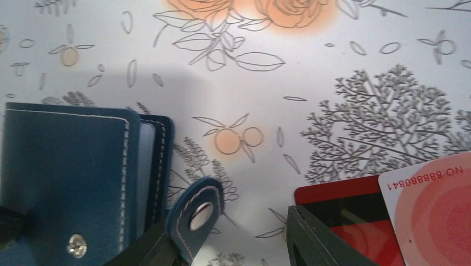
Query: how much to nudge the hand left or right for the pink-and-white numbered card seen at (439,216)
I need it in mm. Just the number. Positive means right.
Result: 75
